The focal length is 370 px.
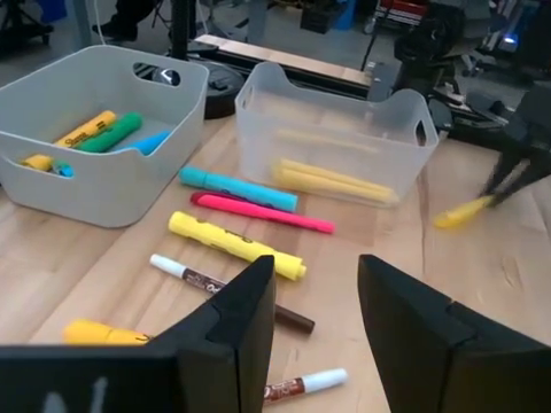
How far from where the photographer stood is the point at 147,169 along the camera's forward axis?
1.015 ft

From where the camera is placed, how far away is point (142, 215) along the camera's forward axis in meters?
0.333

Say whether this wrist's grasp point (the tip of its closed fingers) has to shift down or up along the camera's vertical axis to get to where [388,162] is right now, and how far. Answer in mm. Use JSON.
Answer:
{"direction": "up", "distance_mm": 62}

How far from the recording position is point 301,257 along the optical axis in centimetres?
32.1

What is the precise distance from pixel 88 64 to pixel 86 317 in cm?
28.2

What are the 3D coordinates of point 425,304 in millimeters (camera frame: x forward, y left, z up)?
(73, -30, -19)

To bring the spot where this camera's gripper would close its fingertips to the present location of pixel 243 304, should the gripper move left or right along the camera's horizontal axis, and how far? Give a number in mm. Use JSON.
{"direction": "left", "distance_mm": 19}

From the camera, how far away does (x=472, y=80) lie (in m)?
3.210

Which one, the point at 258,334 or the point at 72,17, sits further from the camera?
the point at 72,17

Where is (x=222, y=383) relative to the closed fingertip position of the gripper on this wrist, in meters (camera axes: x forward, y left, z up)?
(-0.059, 0.020, -0.004)

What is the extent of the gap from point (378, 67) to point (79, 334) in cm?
55.9

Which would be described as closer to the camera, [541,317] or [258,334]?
[258,334]

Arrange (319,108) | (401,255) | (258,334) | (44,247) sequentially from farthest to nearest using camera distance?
1. (319,108)
2. (401,255)
3. (44,247)
4. (258,334)

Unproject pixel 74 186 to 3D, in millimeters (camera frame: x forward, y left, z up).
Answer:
(290, 155, 15)

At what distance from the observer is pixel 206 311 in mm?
71

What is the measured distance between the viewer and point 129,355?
0.036 metres

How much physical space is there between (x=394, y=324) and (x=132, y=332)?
201 millimetres

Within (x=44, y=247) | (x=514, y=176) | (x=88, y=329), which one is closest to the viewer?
(x=88, y=329)

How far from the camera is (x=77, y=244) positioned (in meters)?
0.302

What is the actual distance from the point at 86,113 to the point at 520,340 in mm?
460

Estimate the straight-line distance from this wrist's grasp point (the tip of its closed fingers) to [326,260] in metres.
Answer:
0.216

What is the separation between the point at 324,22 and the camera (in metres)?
1.846

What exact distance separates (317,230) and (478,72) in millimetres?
3724

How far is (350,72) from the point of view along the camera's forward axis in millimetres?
664

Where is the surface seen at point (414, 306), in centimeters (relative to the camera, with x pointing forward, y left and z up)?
(7.2, -2.7, -2.0)

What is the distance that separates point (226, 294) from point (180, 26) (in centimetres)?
48.7

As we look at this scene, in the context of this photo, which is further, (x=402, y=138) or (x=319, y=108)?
(x=319, y=108)
